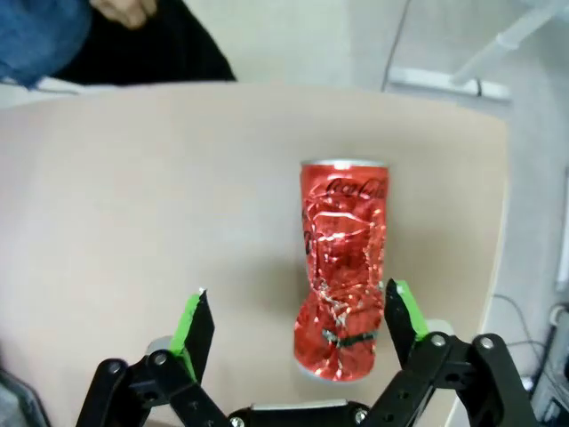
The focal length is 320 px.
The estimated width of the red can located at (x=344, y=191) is 0.04 m.
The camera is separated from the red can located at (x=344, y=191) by 0.16 m.
